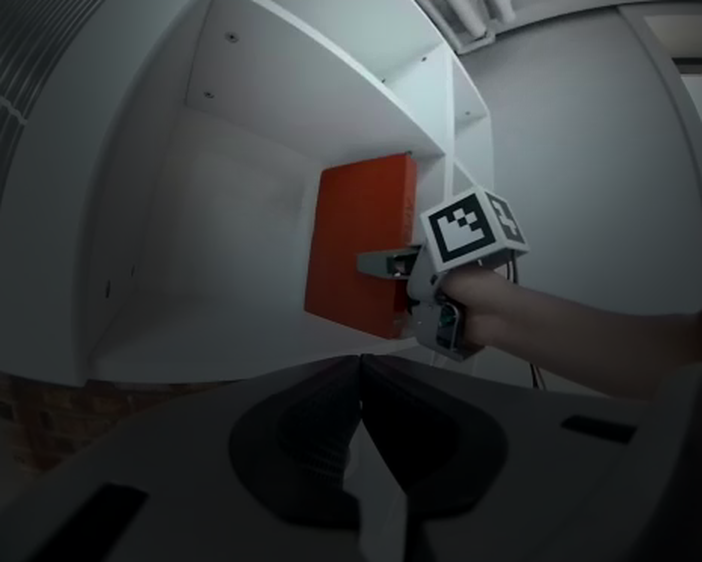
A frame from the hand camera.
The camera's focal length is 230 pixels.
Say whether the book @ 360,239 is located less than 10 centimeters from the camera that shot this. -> no
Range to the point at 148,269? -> 28.0 centimeters
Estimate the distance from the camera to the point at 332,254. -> 35.8 centimeters
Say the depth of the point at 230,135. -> 31.8 centimeters
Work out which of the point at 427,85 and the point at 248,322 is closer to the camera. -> the point at 248,322
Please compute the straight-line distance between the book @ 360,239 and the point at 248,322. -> 18.7 centimeters
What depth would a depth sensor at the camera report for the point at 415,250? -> 23.0 centimeters
